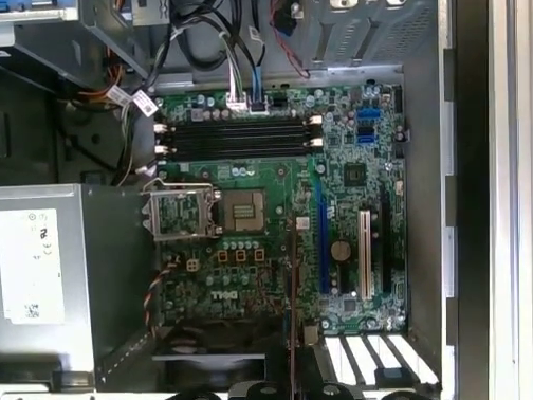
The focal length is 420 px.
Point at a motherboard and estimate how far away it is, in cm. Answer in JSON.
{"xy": [304, 168], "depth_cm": 40.8}
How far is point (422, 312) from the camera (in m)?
0.36
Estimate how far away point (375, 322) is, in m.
0.41
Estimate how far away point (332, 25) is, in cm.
30.5
